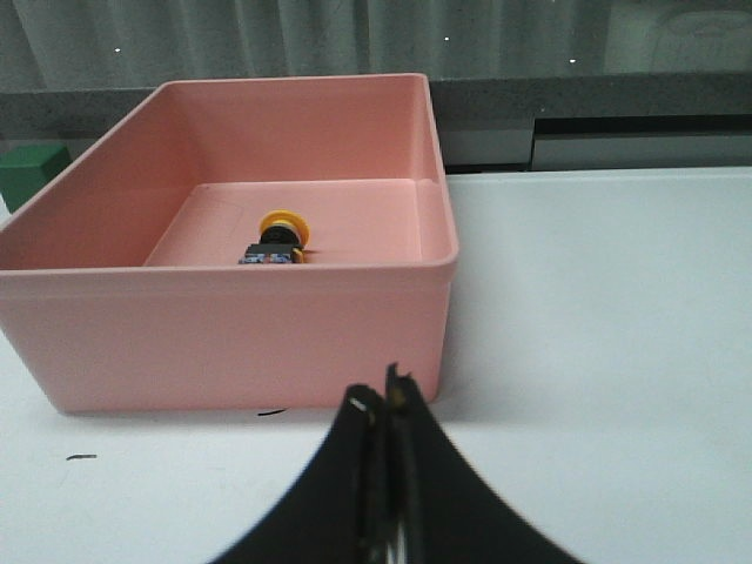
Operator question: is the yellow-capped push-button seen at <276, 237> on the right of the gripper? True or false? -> false
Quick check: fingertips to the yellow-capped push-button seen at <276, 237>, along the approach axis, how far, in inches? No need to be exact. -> 12 in ahead.
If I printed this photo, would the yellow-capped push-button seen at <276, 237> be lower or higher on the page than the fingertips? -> The yellow-capped push-button seen at <276, 237> is higher in the photo.
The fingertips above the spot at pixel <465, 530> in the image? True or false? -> True.
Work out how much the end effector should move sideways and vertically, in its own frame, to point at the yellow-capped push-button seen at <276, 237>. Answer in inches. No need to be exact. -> Shift 3 in to the left and 2 in down.
